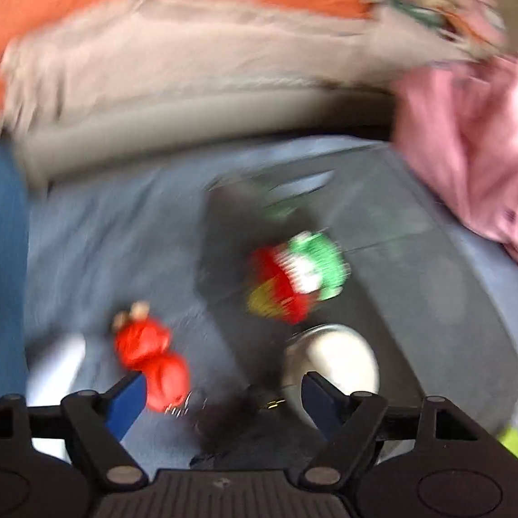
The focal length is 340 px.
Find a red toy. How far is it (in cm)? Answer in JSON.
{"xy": [142, 343], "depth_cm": 29.9}
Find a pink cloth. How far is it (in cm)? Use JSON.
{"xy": [491, 134], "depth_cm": 37.2}
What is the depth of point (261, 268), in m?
0.355
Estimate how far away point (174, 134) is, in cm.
73.8
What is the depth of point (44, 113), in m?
0.501
